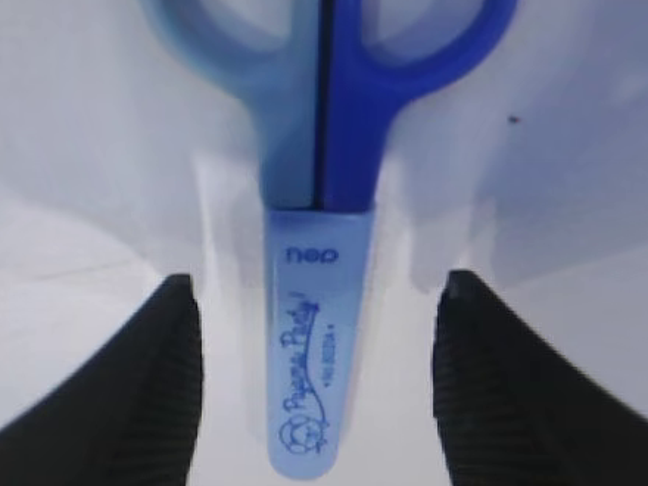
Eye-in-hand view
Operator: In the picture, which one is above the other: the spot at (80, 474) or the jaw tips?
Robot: The jaw tips
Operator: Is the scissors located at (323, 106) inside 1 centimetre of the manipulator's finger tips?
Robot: No
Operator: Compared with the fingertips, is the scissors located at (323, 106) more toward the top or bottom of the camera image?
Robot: Top
